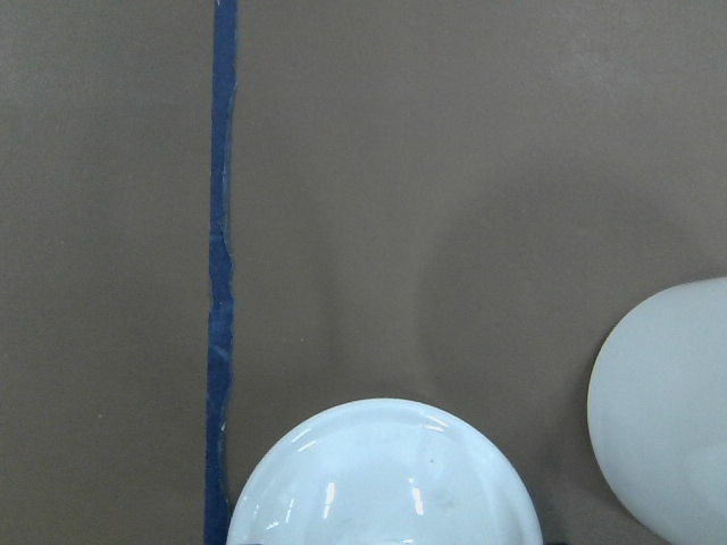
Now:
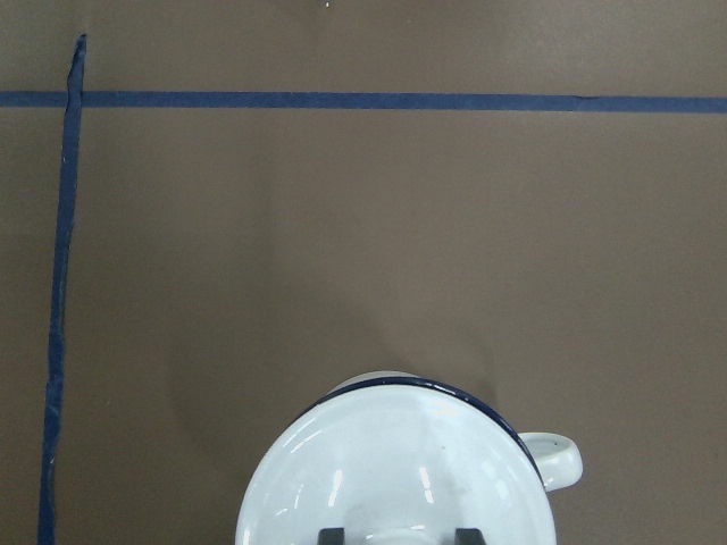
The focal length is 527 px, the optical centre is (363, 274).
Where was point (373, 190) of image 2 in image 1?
[654, 33]
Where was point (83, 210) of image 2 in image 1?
[249, 70]
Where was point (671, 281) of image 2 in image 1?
out of view
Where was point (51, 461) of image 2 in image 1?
[222, 427]
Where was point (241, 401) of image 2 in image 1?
[493, 331]
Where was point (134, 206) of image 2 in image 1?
[322, 61]
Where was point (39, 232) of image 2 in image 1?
[187, 101]
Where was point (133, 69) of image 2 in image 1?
out of view
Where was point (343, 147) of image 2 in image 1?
out of view
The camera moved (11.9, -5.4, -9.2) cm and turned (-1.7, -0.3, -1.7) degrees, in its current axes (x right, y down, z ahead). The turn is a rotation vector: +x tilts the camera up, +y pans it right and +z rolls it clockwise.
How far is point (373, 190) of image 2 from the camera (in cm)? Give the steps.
Same point in image 1: (654, 33)
Lens distortion: small
Corrected for the turn = (654, 33) rotated by (1.7, 0.3, 1.7) degrees = (669, 22)
Parallax in x = 669 − 373 = 296 px
Pixels from centre = 669 − 363 = 306 px
Depth = (focal length × move right − pixels from centre × move ahead) ÷ parallax = (527 × 11.9 − 306 × (-9.2)) ÷ 296 = (6271.3 − (-2815.2)) ÷ 296 = 9086.5 ÷ 296 = 30.7 cm
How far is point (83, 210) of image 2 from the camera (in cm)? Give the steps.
Same point in image 1: (249, 70)
Lens distortion: small
Corrected for the turn = (249, 70) rotated by (1.7, 0.3, 1.7) degrees = (257, 49)
Parallax in x = 257 − 83 = 174 px
Pixels from centre = 257 − 363 = -106 px
Depth = (focal length × move right − pixels from centre × move ahead) ÷ parallax = (527 × 11.9 − (-106) × (-9.2)) ÷ 174 = (6271.3 − 975.2) ÷ 174 = 5296.1 ÷ 174 = 30.4 cm
